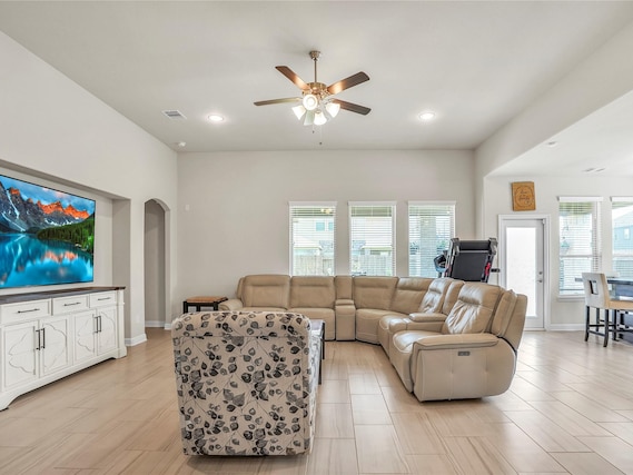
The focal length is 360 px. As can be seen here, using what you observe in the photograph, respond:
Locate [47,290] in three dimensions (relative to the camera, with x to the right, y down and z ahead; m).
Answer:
(-2.90, 0.58, 4.05)

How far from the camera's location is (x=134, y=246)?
5.37m

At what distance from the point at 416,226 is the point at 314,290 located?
2203 millimetres

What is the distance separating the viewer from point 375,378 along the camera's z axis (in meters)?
3.81

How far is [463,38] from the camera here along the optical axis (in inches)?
124

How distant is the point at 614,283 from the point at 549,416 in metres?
4.13

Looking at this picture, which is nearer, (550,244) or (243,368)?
(243,368)

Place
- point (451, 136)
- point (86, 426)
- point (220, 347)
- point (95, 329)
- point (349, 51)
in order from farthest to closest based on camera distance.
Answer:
point (451, 136)
point (95, 329)
point (349, 51)
point (86, 426)
point (220, 347)

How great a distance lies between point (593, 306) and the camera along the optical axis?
538 cm

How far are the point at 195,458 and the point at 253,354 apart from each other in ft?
2.78

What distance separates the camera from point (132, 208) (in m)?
5.35

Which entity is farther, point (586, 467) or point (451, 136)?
point (451, 136)

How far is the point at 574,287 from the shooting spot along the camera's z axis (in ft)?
20.5

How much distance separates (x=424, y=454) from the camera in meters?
2.32

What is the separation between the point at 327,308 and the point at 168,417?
3285 mm

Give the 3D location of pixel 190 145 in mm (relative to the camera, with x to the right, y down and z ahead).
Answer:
(-2160, -1593, 6380)

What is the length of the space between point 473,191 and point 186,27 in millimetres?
5362

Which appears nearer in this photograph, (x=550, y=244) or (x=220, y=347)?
(x=220, y=347)

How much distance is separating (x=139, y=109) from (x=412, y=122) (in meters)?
3.69

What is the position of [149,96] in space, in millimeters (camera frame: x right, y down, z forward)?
(-1982, -1683, 4423)

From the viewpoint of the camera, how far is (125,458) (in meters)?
2.34

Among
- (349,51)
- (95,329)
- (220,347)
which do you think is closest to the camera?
(220,347)

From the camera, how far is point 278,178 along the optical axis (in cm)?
671
